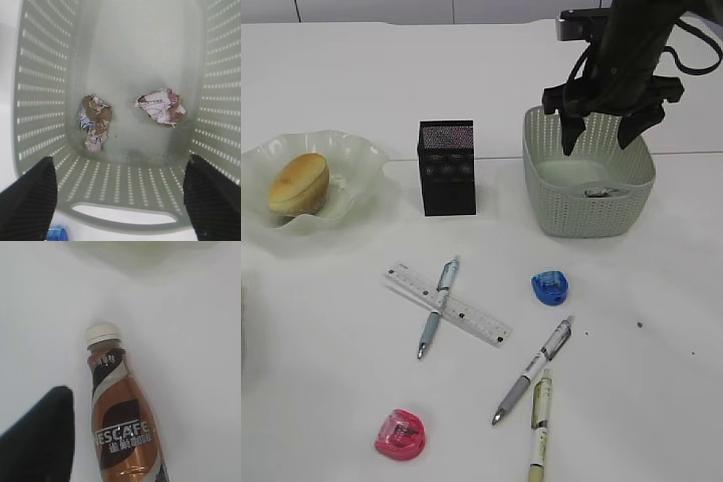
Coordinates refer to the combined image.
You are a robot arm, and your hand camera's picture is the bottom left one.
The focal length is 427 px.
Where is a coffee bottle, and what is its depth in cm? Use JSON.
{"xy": [127, 444], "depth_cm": 36.7}
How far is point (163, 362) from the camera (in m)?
0.438
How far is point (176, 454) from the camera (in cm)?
42.6
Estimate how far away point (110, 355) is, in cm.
40.0
